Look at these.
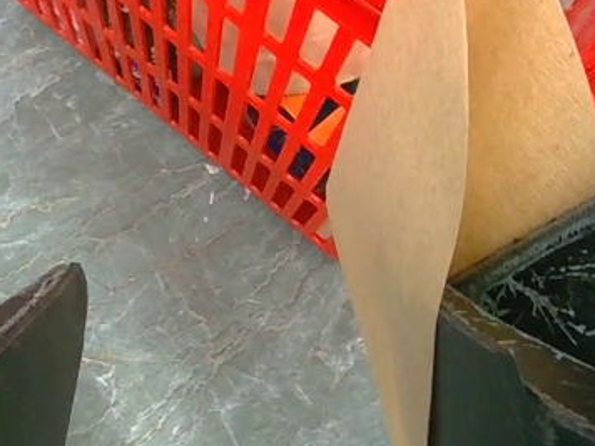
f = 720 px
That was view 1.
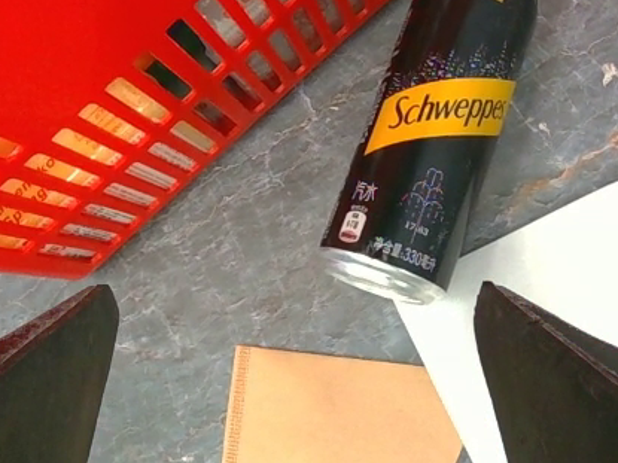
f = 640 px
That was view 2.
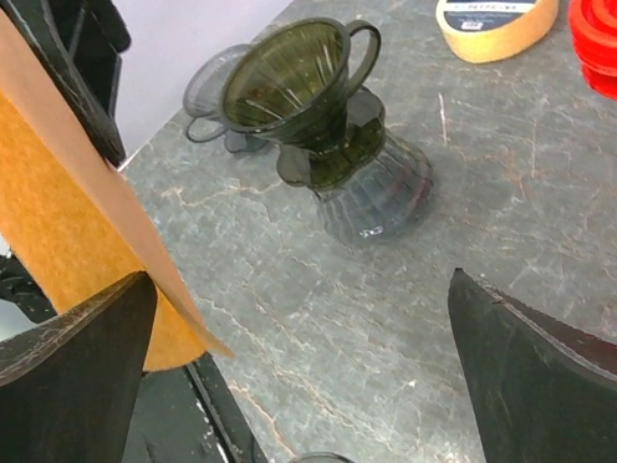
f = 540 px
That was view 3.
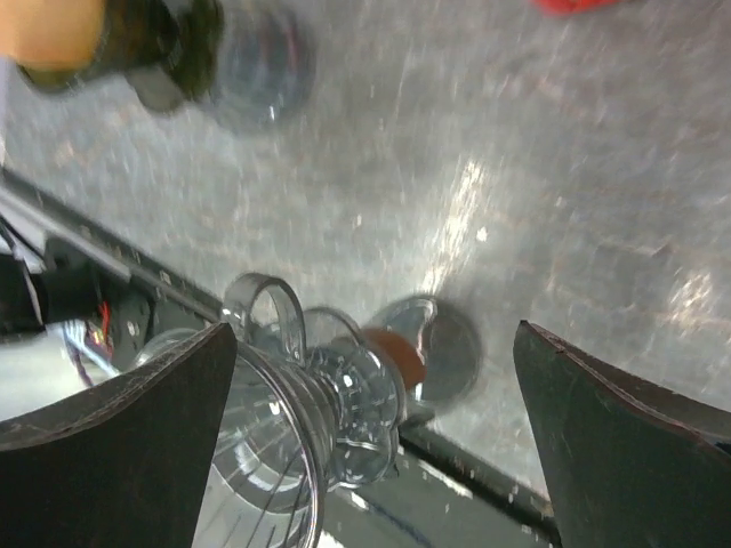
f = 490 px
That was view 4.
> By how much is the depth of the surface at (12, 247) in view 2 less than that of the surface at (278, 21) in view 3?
0.468 m
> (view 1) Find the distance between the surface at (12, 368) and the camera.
0.099 m
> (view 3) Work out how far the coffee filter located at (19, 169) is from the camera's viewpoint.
0.136 m
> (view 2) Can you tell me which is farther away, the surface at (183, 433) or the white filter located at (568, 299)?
The surface at (183, 433)
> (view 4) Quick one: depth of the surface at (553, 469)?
0.115 m
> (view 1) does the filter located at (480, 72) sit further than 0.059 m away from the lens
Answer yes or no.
Yes
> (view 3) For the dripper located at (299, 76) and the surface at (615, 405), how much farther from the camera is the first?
0.334 m
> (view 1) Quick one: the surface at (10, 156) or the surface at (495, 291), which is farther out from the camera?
The surface at (10, 156)
